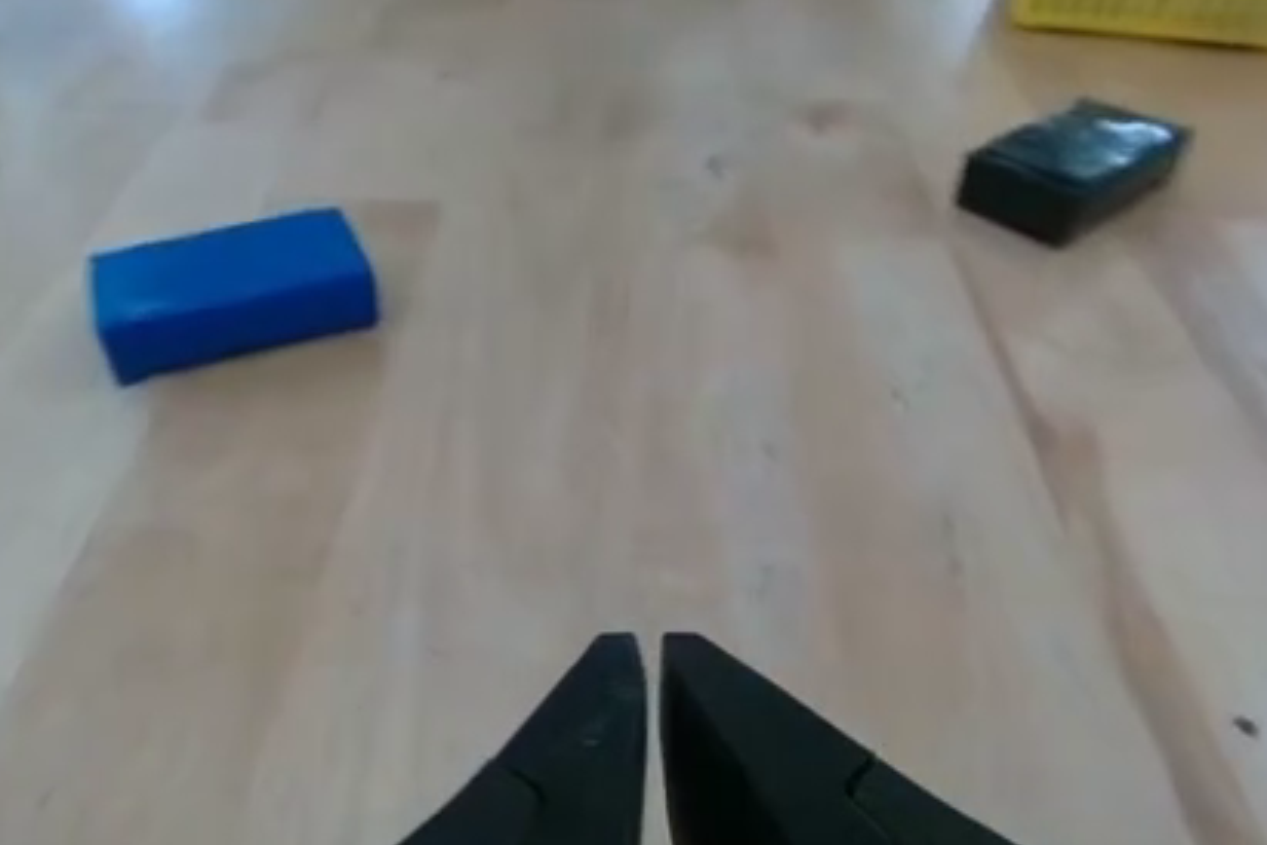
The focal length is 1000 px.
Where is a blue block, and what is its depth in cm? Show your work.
Position in the image: (205, 297)
Opposite edges: (95, 323), (365, 259)
Span in the image = √((365 - 95)² + (323 - 259)²) = 277 px
Actual span ≈ 6.0 cm
Depth = focal length × actual span / span in the image = 1000 × 6.0 / 277 = 21.7 cm
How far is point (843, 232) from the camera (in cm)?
27.1
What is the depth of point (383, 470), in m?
0.202
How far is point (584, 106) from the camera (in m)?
0.332
